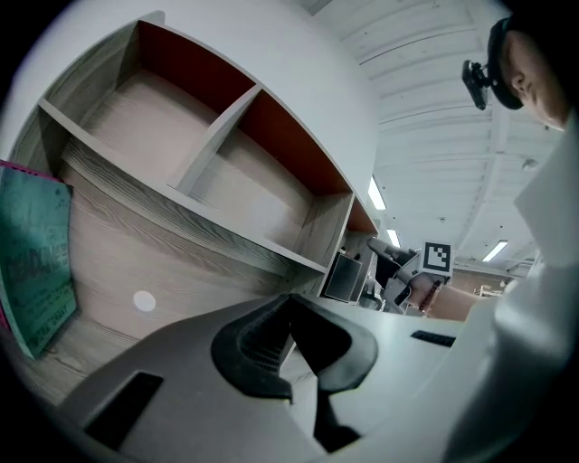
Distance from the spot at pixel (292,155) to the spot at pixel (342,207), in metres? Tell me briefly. The distance is about 0.176 m.
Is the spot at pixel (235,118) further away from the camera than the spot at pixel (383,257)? no
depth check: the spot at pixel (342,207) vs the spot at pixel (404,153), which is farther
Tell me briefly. The spot at pixel (404,153), by depth.
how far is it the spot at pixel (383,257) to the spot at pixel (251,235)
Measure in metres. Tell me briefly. I get 0.275 m.
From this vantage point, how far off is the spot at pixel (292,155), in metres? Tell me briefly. It's roughly 0.300 m from the lens.
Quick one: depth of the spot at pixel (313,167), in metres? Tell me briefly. Roughly 0.310 m from the viewpoint.
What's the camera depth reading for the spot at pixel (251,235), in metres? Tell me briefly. About 0.181 m.
